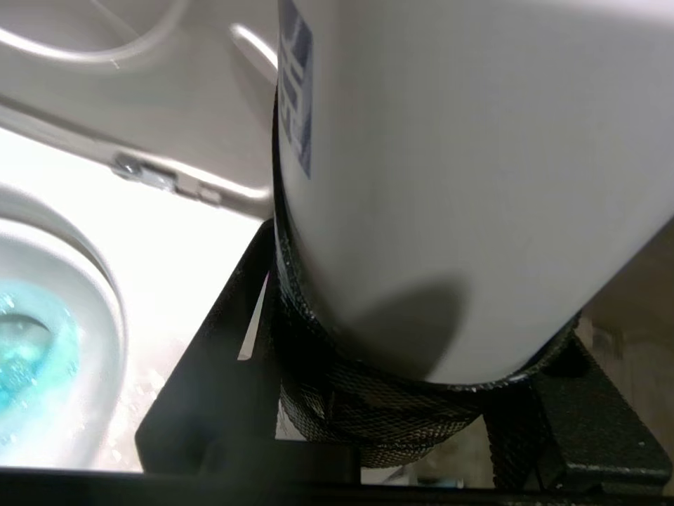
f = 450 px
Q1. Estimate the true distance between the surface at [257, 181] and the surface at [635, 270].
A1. 0.865 meters

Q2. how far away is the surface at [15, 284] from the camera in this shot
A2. 0.473 meters

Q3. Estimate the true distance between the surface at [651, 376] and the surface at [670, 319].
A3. 0.163 meters

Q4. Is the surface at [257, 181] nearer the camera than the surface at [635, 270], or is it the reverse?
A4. the surface at [257, 181]

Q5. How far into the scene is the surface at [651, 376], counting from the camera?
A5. 1.087 meters

